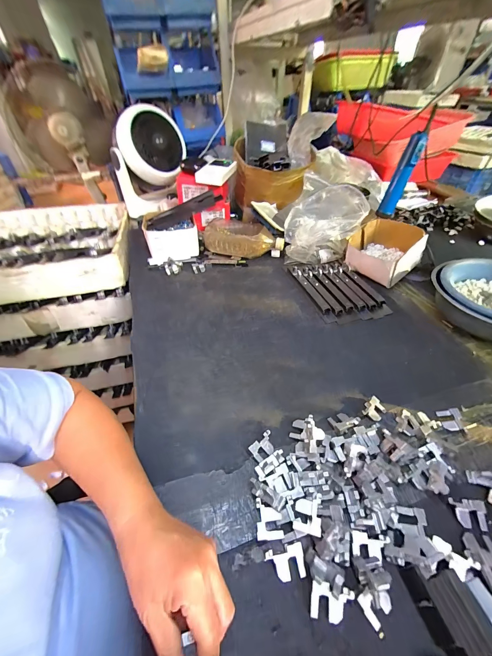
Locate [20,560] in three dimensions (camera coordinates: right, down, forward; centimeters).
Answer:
(-16.8, 17.3, 19.7)

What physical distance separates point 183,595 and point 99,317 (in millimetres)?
690

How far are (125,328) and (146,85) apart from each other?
817 millimetres

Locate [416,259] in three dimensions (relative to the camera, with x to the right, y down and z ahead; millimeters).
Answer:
(388, -157, 603)

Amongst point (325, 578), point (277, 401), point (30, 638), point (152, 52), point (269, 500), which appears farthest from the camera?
point (152, 52)

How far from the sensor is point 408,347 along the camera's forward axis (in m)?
0.477

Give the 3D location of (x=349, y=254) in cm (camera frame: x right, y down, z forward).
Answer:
(24.8, -17.5, 63.0)

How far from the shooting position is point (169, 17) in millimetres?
778

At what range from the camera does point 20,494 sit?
0.706 ft

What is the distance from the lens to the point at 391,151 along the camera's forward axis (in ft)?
3.185

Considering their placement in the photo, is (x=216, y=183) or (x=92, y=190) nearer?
(x=216, y=183)

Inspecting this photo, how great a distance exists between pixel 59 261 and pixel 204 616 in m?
0.675

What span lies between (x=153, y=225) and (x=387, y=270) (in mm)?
597

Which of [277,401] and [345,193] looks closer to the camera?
[277,401]

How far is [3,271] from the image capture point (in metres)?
0.583

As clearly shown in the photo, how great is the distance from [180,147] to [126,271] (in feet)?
1.454

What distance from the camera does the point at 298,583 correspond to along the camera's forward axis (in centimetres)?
24.7

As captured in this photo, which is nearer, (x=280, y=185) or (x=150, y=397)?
(x=150, y=397)

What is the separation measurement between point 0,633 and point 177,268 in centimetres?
58.9

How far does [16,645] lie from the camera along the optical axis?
178mm

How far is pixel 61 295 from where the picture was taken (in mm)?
655

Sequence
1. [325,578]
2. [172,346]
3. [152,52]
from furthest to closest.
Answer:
[152,52], [172,346], [325,578]

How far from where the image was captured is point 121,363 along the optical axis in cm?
83.3
